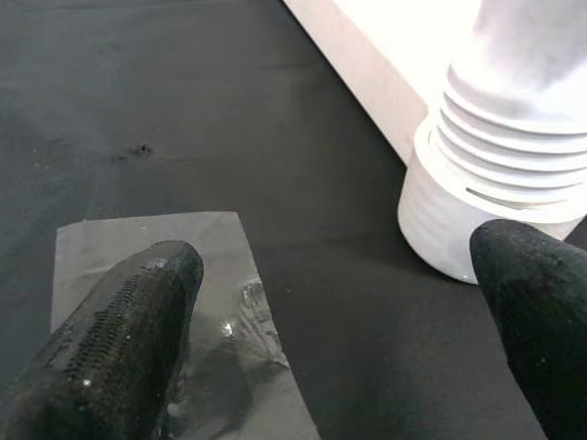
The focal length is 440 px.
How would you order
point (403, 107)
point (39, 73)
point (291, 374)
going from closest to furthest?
point (291, 374) < point (403, 107) < point (39, 73)

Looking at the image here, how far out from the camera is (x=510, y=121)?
0.103 m

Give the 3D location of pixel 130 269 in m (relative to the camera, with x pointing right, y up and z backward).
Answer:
(-0.030, -0.009, -0.081)

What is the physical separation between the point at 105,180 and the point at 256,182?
0.205 feet

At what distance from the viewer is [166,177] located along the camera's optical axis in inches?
7.39

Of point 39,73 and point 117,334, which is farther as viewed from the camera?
point 39,73

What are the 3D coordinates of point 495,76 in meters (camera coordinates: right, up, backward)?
(0.048, 0.034, -0.100)

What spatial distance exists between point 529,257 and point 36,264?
0.496ft

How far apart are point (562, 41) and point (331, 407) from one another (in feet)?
0.356

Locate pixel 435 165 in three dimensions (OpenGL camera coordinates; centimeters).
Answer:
(4.3, 1.7, -13.1)

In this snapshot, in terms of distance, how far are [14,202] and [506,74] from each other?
0.581ft

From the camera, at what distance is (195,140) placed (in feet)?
0.674

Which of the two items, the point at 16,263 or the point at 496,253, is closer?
the point at 496,253

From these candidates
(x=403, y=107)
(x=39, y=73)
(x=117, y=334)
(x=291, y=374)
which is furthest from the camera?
(x=39, y=73)

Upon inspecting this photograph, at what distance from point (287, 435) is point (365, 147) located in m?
0.130

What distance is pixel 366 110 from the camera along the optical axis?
0.686 feet

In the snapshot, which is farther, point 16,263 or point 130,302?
point 16,263

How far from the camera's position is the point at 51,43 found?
0.259 metres

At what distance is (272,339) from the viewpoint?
137mm

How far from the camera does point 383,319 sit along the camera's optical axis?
147 mm

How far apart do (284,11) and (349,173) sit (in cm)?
16.1

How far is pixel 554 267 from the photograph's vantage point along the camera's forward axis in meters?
0.072

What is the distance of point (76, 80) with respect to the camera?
9.22 inches
